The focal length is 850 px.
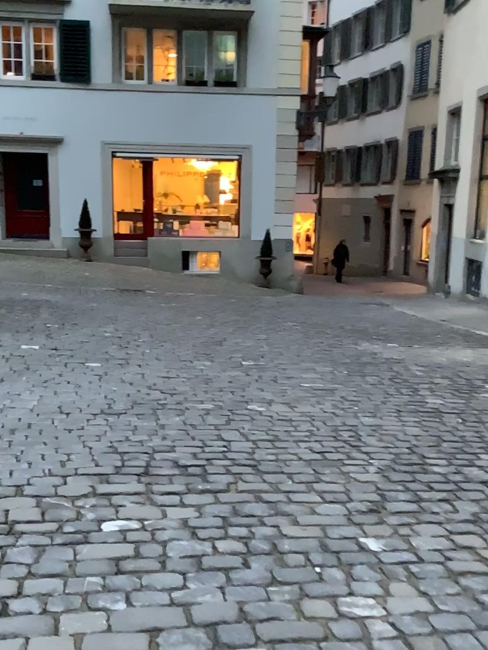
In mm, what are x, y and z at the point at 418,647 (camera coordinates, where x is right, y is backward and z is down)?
(523, -2521, 970)

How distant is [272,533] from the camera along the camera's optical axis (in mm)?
3388

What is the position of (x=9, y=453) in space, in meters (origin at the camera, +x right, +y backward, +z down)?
(-1.15, -4.18, 0.63)

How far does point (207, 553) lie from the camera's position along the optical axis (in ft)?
10.4

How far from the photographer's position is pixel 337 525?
3509mm

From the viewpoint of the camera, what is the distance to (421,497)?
3916mm

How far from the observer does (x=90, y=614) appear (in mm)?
2636

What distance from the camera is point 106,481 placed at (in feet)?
12.7

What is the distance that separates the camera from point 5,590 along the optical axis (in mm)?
2759

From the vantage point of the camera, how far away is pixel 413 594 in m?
2.88

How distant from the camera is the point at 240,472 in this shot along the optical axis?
4.12 metres
